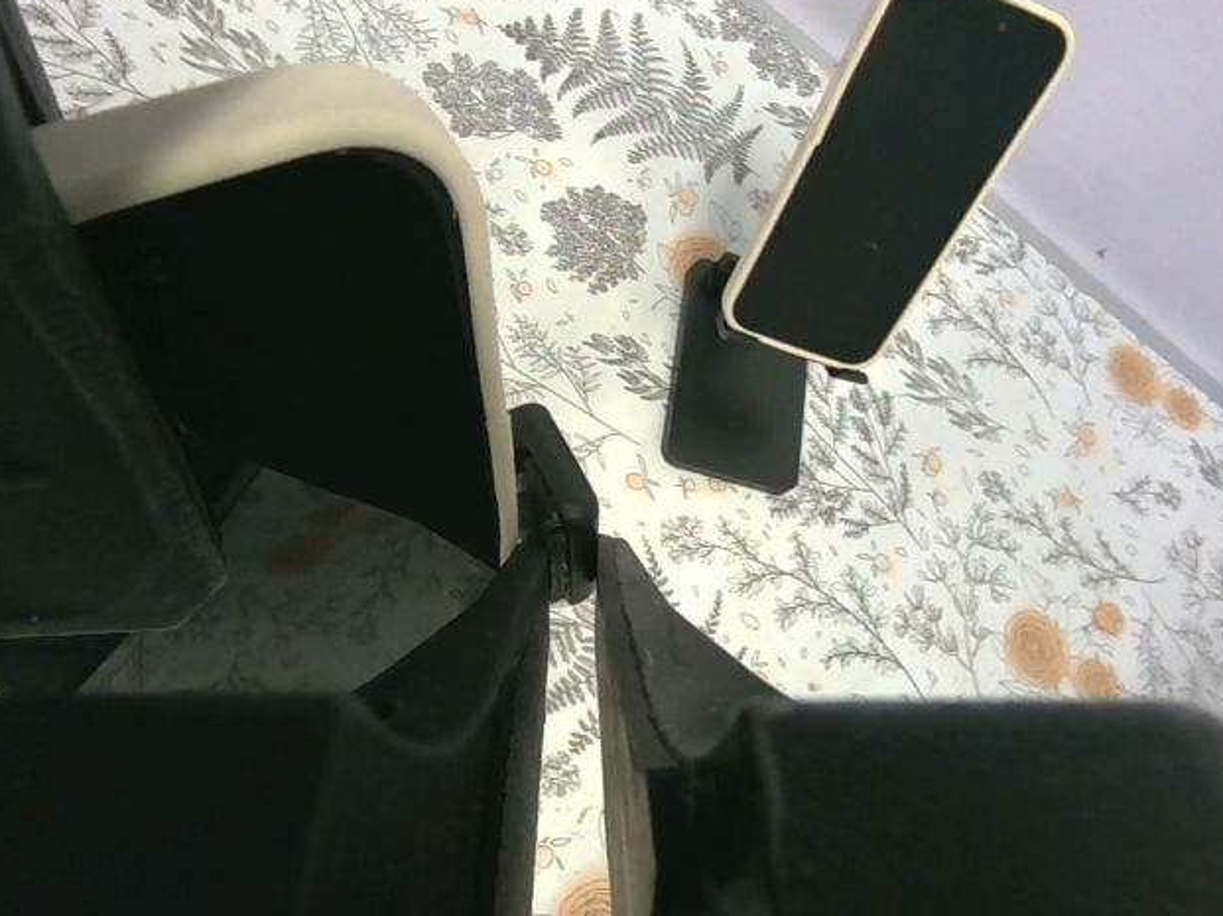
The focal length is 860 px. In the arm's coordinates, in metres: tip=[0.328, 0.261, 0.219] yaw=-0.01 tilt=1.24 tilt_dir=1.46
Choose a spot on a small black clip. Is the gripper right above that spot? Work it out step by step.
Small black clip: pixel (558, 487)
Going straight down, the gripper lands at: (574, 557)
Gap right in the picture ≈ -0.008 m
Gap up in the picture ≈ 0.006 m
Picture right, in the arm's axes = (cos(yaw), sin(yaw)) = (cos(-0.01), sin(-0.01)) = (1.000, -0.010)
Picture up, in the arm's axes = (-sin(yaw), cos(yaw)) = (0.010, 1.000)
Move = gap right × picture right + gap up × picture up = -0.008 × (1.000, -0.010) + 0.006 × (0.010, 1.000) = (-0.008, 0.006) m
Target = tip + move = (0.328, 0.261) + (-0.008, 0.006) = (0.320, 0.267) m
Distance to move = √((-0.008)² + 0.006²) = 0.010 m
Lined up (within 0.02 m)? 0.010 < 0.02, so yes
